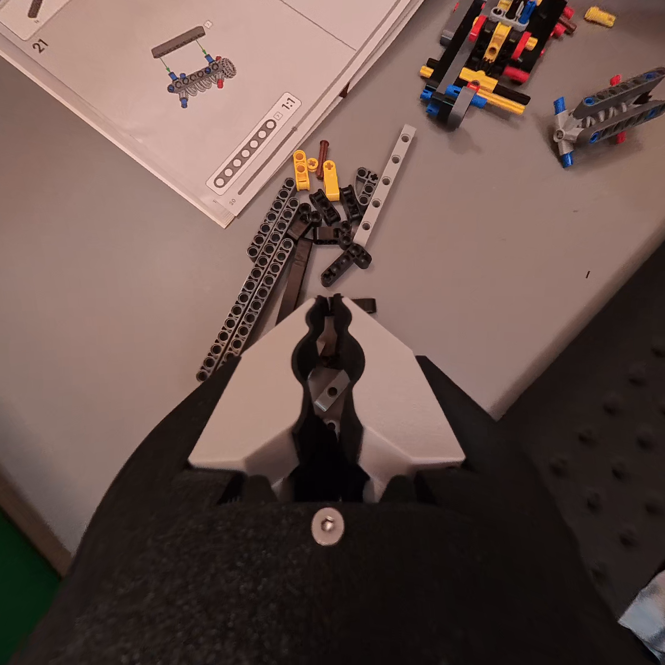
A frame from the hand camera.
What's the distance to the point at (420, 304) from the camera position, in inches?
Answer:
6.7 inches
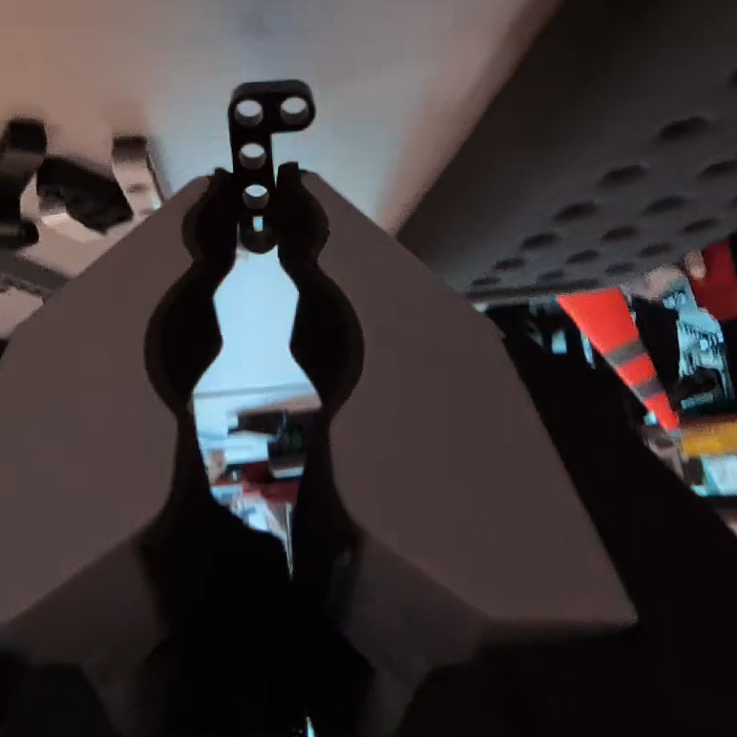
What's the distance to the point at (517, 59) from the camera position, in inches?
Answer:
6.3 inches
